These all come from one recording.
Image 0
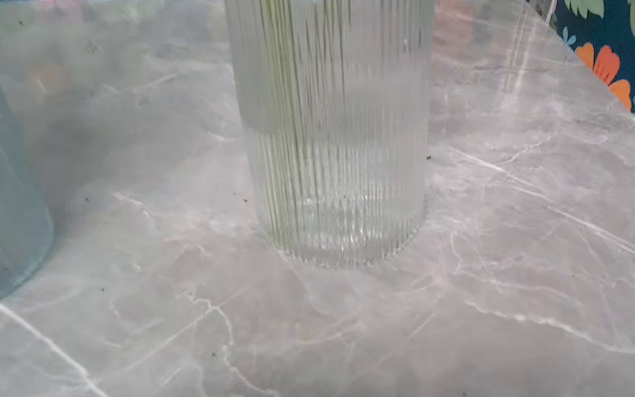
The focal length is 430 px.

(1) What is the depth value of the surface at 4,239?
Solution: about 0.199 m
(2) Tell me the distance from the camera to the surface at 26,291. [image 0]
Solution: about 0.210 m
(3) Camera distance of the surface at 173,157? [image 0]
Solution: about 0.266 m
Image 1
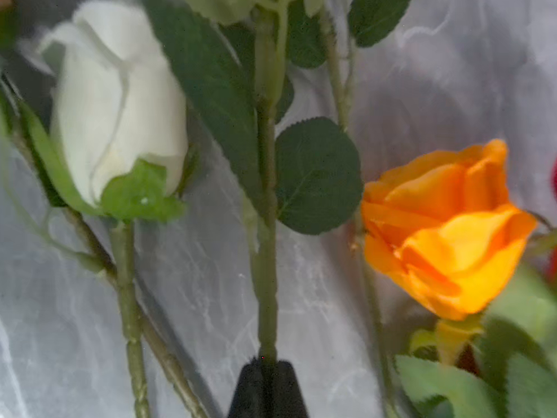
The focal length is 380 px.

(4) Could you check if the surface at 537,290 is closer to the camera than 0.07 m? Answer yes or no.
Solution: no
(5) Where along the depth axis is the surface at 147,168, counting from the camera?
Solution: about 0.100 m
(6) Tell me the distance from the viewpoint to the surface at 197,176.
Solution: about 0.144 m
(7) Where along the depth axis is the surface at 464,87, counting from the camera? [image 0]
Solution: about 0.299 m
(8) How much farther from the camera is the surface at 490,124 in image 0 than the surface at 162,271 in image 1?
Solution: 0.129 m
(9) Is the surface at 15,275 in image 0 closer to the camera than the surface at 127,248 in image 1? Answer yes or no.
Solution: no
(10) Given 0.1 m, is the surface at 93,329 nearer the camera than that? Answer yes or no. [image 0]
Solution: no
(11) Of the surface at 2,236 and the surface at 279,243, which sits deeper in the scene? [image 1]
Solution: the surface at 279,243
